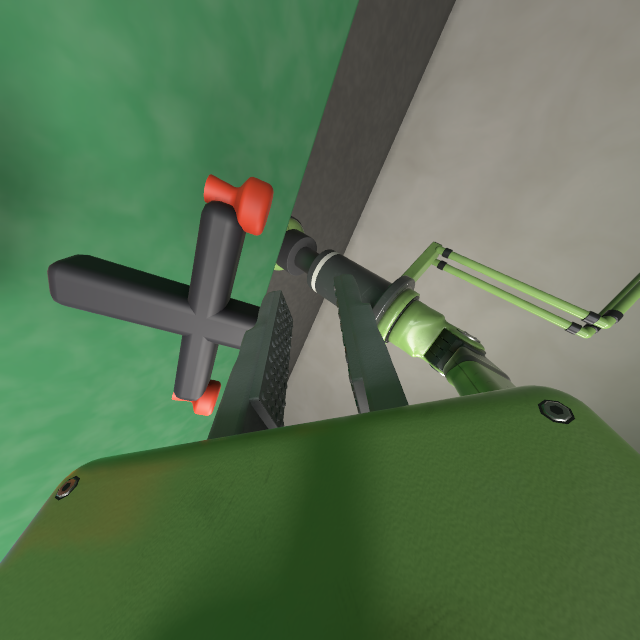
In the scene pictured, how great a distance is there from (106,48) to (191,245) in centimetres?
18.6

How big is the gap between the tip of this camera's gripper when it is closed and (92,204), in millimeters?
268

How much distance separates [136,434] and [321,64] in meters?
0.701

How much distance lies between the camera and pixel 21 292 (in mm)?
241

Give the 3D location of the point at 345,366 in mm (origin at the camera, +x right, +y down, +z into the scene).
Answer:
(241, 439, 2237)

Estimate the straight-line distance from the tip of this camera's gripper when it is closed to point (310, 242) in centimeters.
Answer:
51.9

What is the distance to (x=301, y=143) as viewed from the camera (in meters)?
0.377

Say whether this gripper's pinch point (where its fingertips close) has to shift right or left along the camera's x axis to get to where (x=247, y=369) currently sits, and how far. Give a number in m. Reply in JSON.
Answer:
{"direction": "left", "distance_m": 0.021}

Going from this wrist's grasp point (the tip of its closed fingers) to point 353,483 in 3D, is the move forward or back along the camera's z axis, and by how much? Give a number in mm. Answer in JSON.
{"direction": "back", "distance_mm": 107}

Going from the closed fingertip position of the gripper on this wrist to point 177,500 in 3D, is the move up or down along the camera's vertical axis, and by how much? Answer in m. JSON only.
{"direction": "down", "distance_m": 0.051}

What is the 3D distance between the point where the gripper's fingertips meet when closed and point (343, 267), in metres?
0.401

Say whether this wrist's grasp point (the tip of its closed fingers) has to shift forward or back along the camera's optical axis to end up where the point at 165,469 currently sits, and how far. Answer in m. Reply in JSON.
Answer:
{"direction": "back", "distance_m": 0.097}

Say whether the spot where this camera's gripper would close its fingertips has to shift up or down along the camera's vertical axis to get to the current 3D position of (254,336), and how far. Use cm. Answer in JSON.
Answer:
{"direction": "down", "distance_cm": 2.6}

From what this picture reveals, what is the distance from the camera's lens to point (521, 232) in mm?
1376

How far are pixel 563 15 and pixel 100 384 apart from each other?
2359 millimetres

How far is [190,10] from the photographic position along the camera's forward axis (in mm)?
219

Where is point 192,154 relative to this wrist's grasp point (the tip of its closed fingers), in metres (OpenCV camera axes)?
(-0.146, -0.177, 0.136)

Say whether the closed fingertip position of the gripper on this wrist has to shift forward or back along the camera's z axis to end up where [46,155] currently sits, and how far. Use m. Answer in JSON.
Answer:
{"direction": "forward", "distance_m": 0.061}

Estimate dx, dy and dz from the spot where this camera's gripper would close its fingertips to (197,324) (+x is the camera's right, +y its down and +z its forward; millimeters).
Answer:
(-77, 22, 13)

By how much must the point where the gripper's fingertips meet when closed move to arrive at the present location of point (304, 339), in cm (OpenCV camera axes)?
(-15.5, 22.1, 230.3)
